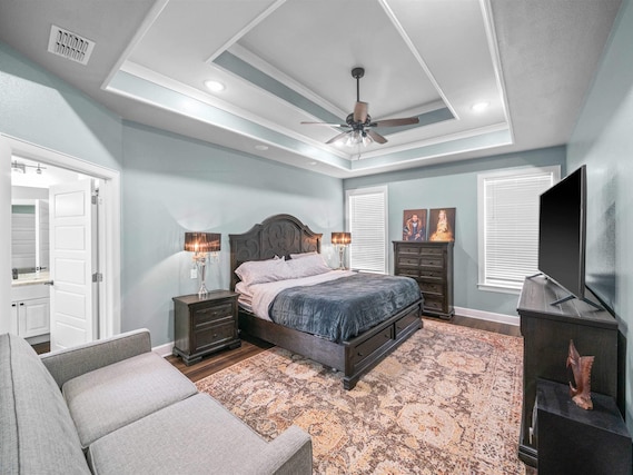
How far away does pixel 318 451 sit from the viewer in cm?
183

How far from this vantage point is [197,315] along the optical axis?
125 inches

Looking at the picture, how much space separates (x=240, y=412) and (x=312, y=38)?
3.20 meters

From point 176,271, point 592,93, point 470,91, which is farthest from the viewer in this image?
point 176,271

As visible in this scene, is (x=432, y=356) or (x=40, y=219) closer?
(x=432, y=356)

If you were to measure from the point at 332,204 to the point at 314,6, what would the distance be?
4.11m

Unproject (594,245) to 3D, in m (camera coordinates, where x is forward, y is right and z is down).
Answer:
(2.04, 2.19, 0.06)

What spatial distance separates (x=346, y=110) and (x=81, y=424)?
3.90m

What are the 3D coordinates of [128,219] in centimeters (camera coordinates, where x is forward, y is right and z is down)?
(315, -206, -20)

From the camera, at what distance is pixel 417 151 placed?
469cm

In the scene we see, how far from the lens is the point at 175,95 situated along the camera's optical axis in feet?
9.83

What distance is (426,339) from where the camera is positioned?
3.56 m

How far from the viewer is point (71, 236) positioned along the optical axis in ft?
9.90

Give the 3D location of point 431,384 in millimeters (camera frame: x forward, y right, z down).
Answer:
(2535, 1087, 1382)

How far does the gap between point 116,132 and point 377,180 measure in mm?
4360

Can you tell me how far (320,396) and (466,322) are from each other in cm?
298

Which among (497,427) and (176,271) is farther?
(176,271)

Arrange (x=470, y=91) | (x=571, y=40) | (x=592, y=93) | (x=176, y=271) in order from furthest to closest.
(x=176, y=271) → (x=470, y=91) → (x=592, y=93) → (x=571, y=40)

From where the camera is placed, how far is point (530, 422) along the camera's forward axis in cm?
169

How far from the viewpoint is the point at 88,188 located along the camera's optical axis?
286cm

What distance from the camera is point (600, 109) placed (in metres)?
1.94

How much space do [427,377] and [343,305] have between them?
109 centimetres
